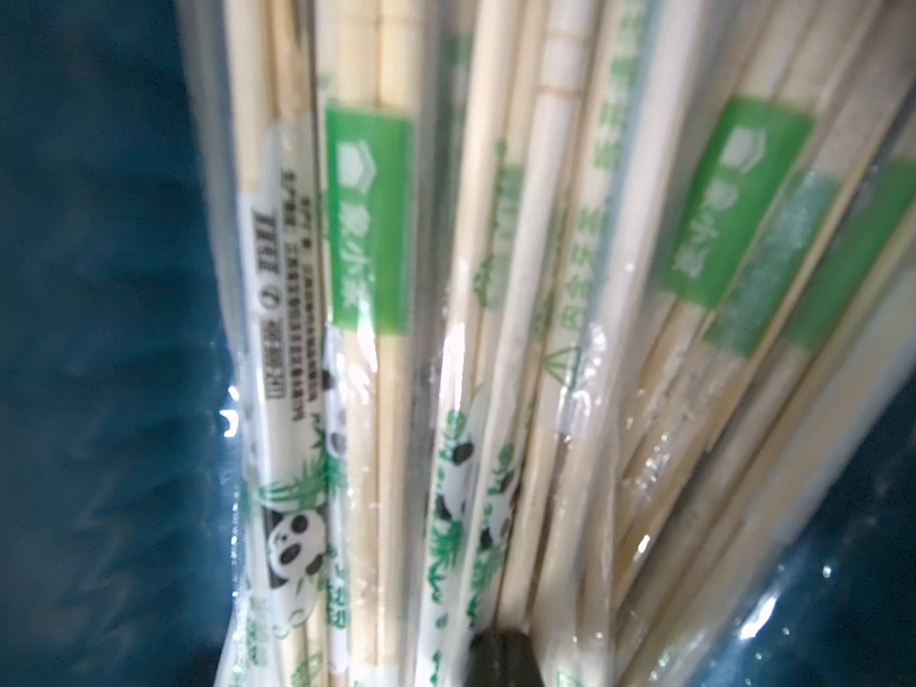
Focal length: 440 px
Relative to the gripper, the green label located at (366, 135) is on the left.
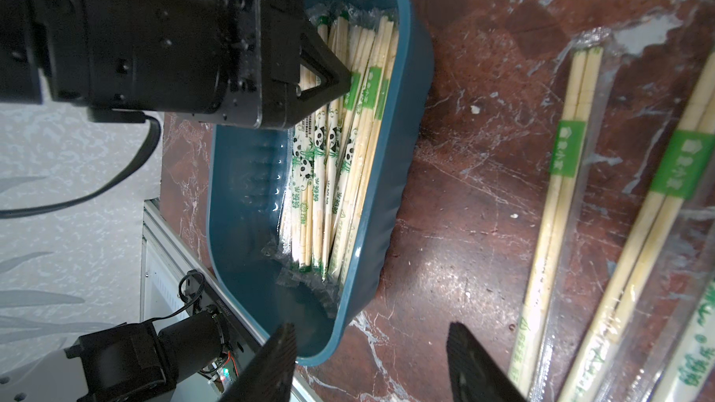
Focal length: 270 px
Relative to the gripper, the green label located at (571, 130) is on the right.
